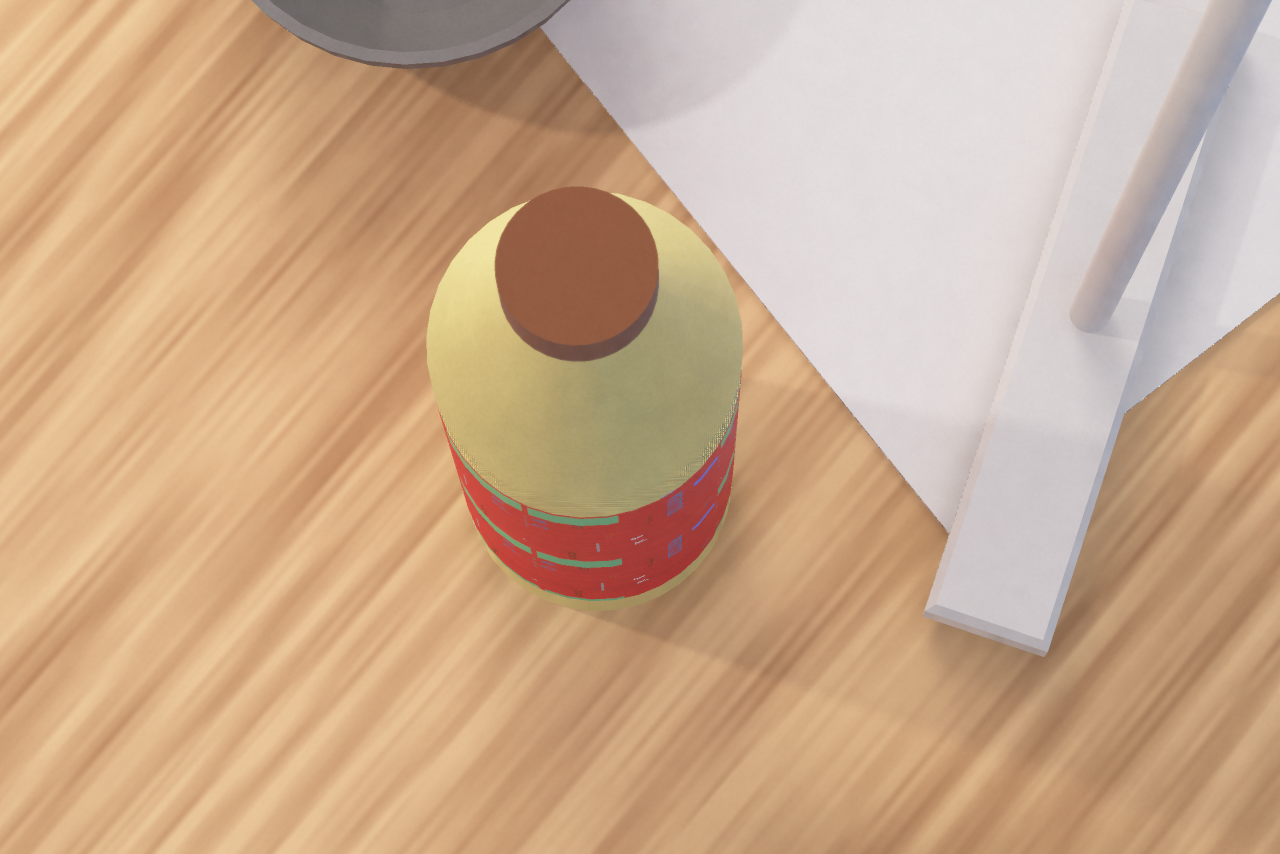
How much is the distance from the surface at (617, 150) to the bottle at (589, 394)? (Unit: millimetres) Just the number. 197
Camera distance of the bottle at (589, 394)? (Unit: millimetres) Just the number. 668
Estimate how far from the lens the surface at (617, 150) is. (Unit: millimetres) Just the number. 855
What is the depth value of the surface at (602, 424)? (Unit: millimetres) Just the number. 676
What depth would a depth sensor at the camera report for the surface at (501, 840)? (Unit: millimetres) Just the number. 820
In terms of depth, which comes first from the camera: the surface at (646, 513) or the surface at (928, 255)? surface at (646, 513)
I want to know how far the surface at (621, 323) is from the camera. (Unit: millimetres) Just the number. 640
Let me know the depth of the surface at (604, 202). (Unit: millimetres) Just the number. 644
